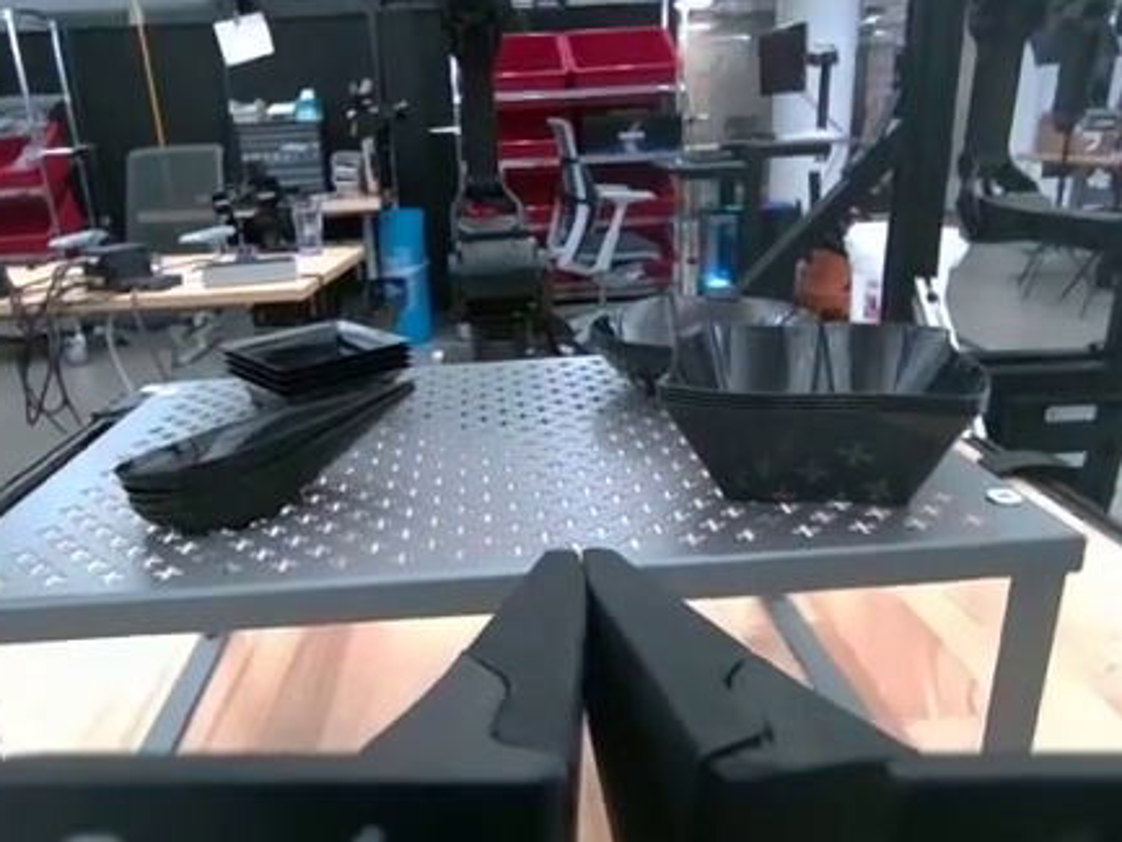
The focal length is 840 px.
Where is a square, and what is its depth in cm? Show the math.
Position in the image: (317, 358)
Edges: (235, 377), (404, 341)
Size in the image = √((404 − 235)² + (377 − 341)²) = 173 px
Actual size ≈ 7.3 cm
Depth = focal length × actual size / size in the image = 840 × 7.3 / 173 = 35.4 cm
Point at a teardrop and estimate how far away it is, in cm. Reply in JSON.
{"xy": [257, 454], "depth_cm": 25.0}
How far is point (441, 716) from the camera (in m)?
0.064
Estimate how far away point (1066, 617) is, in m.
0.429
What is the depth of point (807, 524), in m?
0.239
